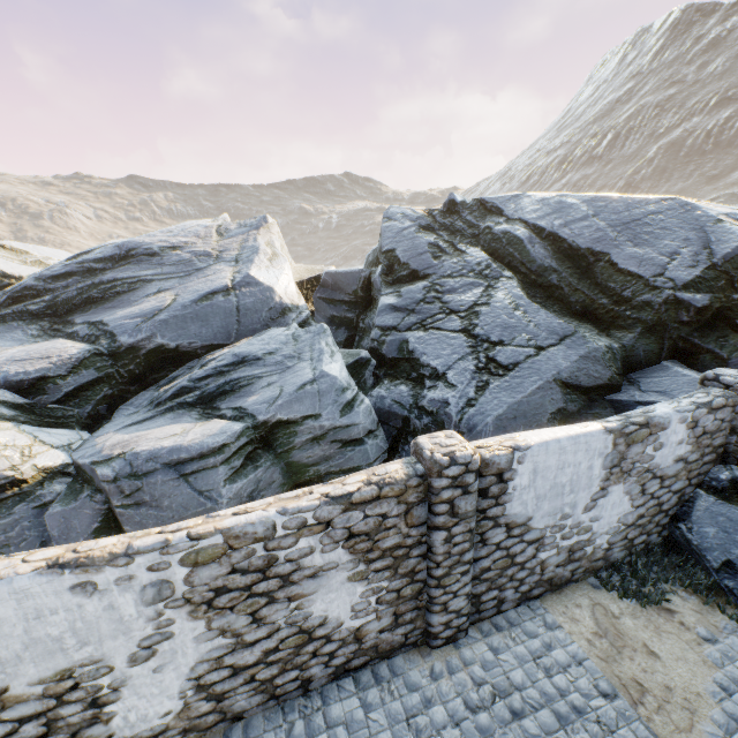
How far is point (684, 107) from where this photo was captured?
61.8 metres

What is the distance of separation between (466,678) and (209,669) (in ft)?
11.2

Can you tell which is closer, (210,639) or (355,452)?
(210,639)

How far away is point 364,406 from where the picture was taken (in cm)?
878

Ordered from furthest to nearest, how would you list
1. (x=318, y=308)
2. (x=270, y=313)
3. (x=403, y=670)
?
1. (x=318, y=308)
2. (x=270, y=313)
3. (x=403, y=670)

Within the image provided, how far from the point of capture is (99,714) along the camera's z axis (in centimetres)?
407

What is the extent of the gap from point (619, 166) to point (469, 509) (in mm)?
82479

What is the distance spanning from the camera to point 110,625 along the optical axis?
150 inches

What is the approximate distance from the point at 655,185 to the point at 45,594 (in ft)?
259

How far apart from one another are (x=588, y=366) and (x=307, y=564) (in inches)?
286

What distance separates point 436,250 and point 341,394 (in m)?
6.85

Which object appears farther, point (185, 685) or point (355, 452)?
point (355, 452)

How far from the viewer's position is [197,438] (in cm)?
722

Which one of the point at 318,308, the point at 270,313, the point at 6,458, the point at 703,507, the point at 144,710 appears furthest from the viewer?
the point at 318,308

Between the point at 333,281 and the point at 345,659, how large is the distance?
13480mm

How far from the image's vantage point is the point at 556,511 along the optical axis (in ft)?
18.7

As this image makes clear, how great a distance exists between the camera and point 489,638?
5.63 metres

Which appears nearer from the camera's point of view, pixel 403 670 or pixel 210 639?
pixel 210 639

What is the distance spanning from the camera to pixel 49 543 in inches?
309

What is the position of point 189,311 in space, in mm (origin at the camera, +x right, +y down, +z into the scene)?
(-5603, -1784, 11531)

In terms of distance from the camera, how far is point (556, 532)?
5867mm

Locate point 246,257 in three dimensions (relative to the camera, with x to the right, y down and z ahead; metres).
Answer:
(-4.79, -4.34, 14.41)

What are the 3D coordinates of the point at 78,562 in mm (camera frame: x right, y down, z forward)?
(-2811, 1872, 3576)
